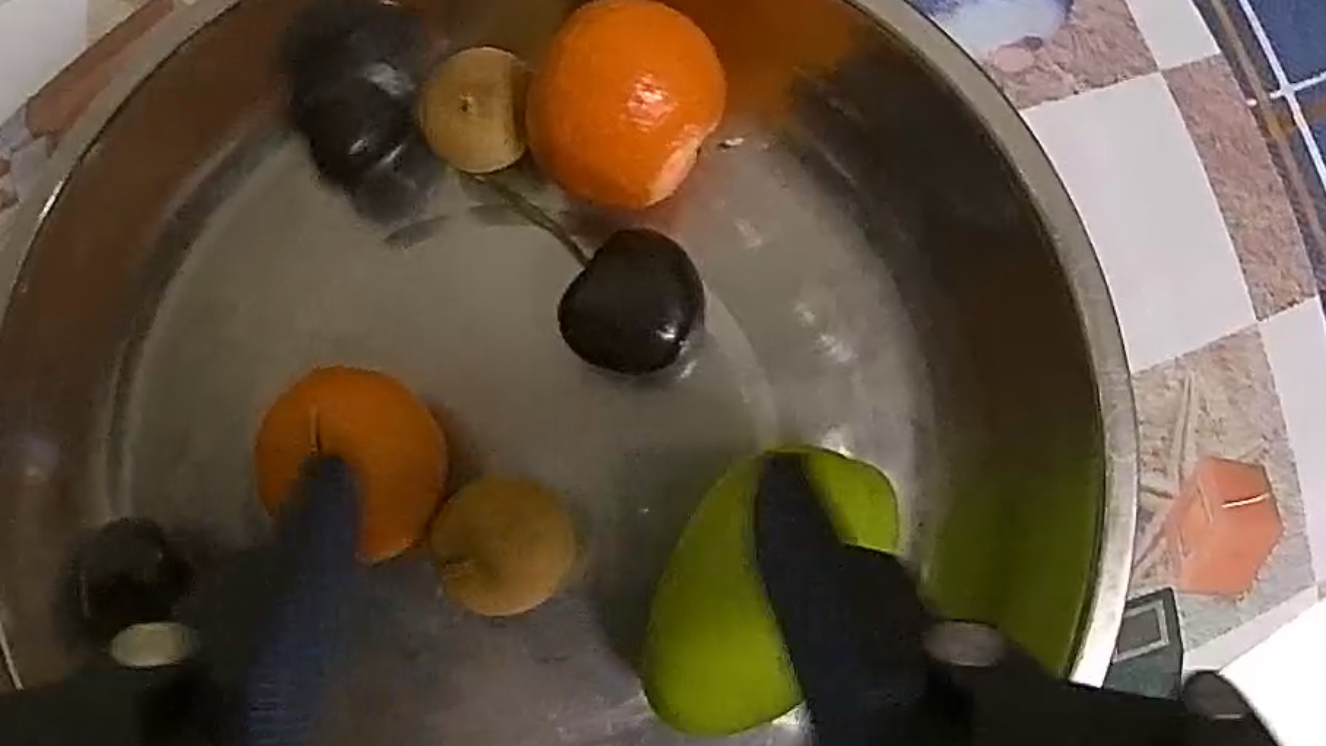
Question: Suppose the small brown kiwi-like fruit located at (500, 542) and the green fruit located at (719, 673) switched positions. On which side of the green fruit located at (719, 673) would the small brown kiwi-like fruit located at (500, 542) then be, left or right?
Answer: Right

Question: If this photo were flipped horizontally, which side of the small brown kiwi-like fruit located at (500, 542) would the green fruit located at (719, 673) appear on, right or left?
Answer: Left

